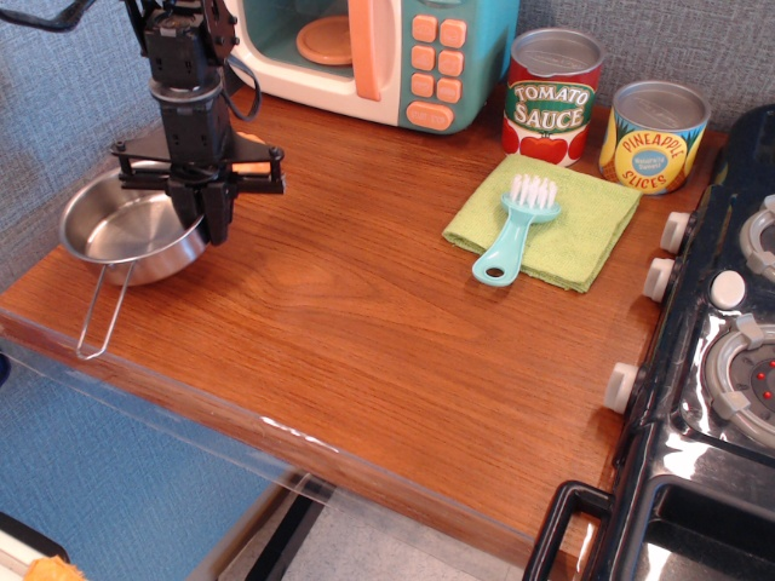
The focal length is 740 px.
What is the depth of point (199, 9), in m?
0.40
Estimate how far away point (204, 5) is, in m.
0.37
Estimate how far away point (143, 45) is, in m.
0.40
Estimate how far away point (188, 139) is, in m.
0.42
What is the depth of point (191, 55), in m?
0.39
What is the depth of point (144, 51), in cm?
40.0
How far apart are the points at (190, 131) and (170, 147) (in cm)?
1.8
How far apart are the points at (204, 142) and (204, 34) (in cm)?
6.1
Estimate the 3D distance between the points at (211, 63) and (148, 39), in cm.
3.4
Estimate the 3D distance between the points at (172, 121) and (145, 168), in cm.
5.3
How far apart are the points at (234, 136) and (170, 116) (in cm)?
4.9
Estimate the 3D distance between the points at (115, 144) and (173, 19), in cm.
9.2
